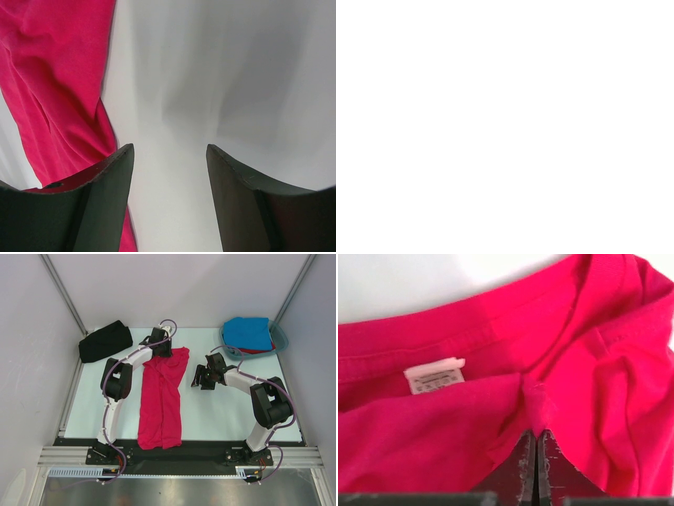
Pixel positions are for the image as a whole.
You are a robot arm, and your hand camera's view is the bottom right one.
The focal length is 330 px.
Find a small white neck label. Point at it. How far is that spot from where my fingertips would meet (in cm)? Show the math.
Where the fingertips would meet: pixel (536, 438), depth ~ 14.9 cm
Small white neck label: pixel (434, 375), depth ~ 16.0 cm
Ahead = object depth - fingertip depth = 16.0 - 14.9 = 1.1 cm
Right of the fingertips ~ -5.0 cm
Down from the fingertips ~ -2.9 cm
Distance = sqrt(ahead**2 + right**2 + down**2) = sqrt(1.1**2 + (-5.0)**2 + (-2.9)**2) = 5.9 cm
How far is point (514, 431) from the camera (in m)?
0.166
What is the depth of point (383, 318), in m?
0.149
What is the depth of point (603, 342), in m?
0.172
